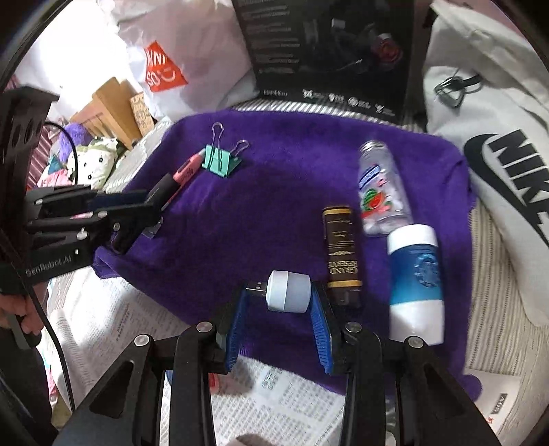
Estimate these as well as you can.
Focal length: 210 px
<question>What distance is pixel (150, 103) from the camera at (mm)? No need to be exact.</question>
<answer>291</answer>
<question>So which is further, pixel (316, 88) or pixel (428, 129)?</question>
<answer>pixel (316, 88)</answer>
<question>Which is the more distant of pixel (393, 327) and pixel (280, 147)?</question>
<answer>pixel (280, 147)</answer>
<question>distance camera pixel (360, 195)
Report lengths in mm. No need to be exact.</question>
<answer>160</answer>
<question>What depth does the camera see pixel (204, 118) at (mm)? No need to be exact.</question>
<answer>232</answer>
